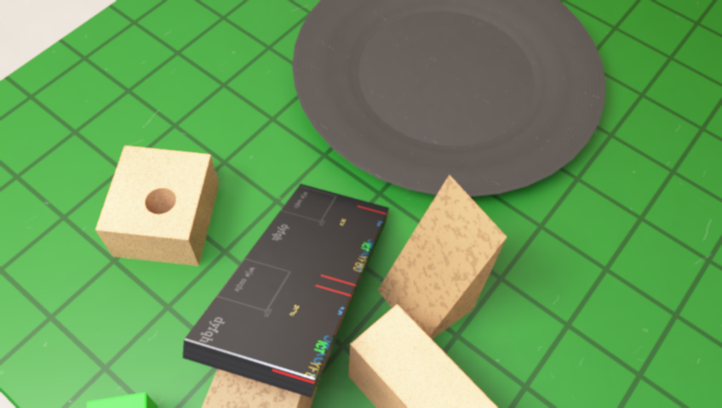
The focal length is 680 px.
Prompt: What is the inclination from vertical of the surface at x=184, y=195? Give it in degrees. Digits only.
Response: 90

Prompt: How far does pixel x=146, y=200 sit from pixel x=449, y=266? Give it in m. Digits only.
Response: 0.200

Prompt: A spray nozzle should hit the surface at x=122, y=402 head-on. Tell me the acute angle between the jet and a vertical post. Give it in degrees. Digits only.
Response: 0

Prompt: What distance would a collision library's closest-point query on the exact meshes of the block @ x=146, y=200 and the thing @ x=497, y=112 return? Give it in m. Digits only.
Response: 0.078

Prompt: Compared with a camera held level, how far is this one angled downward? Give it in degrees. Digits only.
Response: 60

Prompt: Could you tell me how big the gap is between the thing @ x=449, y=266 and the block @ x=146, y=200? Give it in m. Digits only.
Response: 0.121

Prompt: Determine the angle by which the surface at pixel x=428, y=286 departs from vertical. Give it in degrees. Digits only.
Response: 22

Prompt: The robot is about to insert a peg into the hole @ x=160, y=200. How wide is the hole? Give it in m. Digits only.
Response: 0.020

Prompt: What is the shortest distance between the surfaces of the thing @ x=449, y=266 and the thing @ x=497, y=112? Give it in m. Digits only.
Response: 0.040

